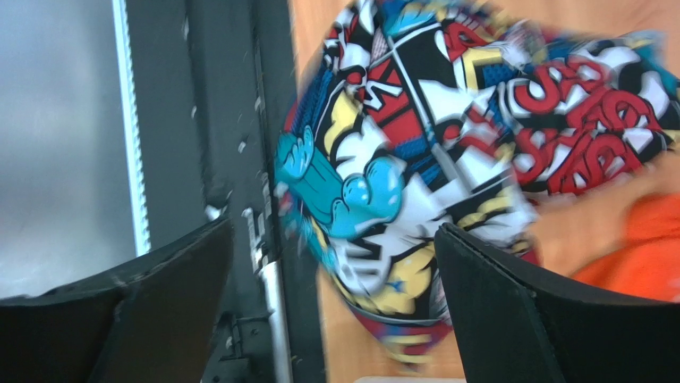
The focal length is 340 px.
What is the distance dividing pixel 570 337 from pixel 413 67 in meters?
0.228

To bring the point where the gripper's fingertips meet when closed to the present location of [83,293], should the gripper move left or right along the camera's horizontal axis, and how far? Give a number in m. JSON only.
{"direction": "left", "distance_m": 0.051}

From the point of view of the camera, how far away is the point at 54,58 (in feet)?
1.043

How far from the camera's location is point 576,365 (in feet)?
0.208

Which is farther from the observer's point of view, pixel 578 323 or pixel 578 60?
pixel 578 60

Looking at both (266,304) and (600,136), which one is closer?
(600,136)

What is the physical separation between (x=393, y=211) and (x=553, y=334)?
6.91 inches

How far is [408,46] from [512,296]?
0.225 metres

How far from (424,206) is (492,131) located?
0.072 m

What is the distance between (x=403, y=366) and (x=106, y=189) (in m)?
0.334

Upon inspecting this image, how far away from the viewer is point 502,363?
0.288ft

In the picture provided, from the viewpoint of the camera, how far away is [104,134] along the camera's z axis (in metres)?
0.320

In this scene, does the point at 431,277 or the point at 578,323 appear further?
the point at 431,277

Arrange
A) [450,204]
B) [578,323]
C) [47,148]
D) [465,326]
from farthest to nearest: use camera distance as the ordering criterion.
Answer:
1. [47,148]
2. [450,204]
3. [465,326]
4. [578,323]

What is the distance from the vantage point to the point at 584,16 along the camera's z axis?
344mm

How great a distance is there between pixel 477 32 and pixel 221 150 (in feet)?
0.793

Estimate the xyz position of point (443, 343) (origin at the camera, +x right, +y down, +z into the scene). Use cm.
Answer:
(10.7, 15.2, 33.9)

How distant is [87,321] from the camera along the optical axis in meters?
0.063

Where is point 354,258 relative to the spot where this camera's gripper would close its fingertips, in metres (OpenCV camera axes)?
(0.015, 0.035, 0.115)

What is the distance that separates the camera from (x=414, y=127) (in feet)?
0.806

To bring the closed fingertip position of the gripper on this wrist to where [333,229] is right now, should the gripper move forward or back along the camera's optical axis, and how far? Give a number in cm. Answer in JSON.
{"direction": "forward", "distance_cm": 11.3}

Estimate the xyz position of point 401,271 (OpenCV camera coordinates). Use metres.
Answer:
(0.049, 0.061, 0.257)

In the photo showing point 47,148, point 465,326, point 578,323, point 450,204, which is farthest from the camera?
point 47,148

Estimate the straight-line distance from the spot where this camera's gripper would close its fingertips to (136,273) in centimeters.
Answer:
8.0

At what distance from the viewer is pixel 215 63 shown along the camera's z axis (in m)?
0.326

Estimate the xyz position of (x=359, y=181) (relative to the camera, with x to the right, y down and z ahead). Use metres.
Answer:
(0.017, -0.007, 0.246)

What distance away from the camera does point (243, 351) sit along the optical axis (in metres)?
0.326
